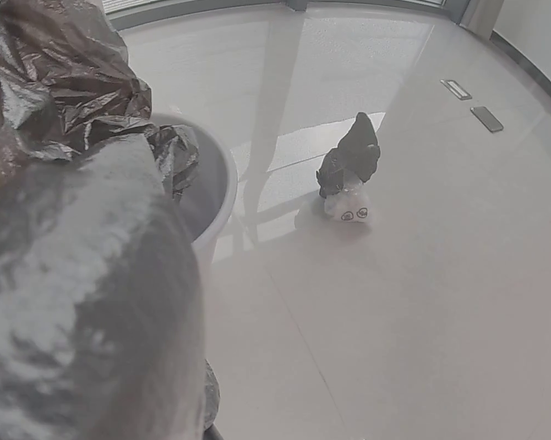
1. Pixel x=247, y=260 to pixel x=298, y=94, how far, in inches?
21.3
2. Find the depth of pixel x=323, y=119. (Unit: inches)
30.6
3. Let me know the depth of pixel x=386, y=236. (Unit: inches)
24.0
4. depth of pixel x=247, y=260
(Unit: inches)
20.1
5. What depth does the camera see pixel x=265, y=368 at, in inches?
16.4
